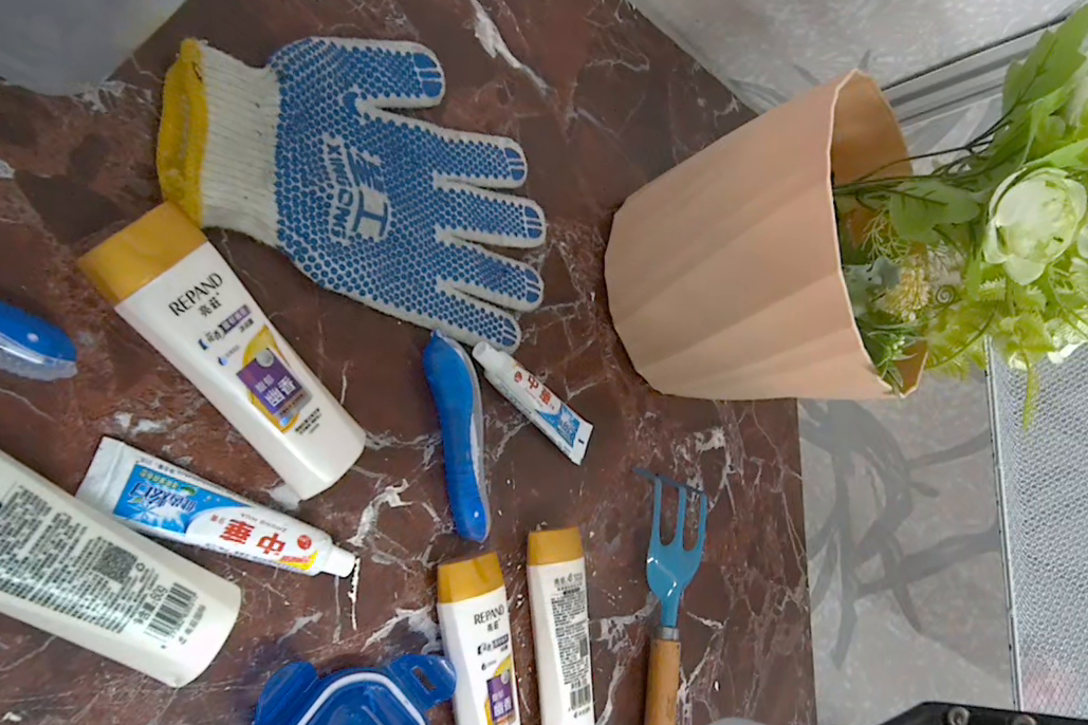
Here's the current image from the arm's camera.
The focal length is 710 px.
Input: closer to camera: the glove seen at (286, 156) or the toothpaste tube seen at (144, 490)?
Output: the toothpaste tube
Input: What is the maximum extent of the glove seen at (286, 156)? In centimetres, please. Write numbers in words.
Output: twenty-one centimetres
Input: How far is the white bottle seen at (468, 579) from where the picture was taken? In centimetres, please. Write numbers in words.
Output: thirty-seven centimetres
